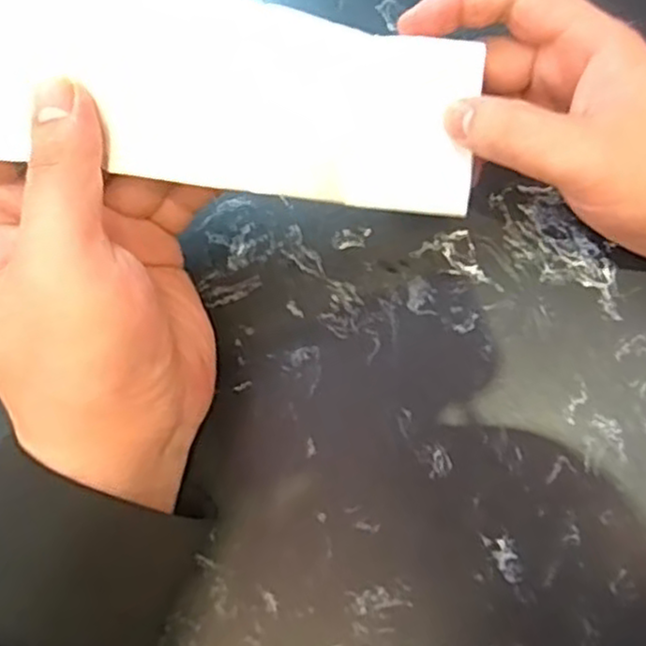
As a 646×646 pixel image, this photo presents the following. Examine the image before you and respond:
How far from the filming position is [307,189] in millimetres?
288

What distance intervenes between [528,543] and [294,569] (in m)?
0.10

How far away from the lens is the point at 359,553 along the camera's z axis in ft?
1.06

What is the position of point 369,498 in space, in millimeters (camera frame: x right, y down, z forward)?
(23, 71, 327)

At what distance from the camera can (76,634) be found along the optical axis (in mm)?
270

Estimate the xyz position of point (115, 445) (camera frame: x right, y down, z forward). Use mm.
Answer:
(-65, 37, 261)

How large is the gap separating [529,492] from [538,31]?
0.634 ft

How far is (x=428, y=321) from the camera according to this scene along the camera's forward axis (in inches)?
13.16

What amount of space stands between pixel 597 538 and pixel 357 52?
0.22 m

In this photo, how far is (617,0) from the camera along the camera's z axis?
1.132 feet

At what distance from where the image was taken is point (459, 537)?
32.0 centimetres

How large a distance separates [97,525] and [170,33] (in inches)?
6.84

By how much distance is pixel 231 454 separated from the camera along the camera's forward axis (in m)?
0.34

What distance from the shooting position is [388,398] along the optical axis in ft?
1.09

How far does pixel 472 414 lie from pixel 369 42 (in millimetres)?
166

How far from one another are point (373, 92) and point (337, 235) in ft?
0.27

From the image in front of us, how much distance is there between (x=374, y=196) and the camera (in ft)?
0.97

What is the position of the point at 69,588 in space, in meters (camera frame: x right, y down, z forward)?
(-0.078, 0.081, 0.270)
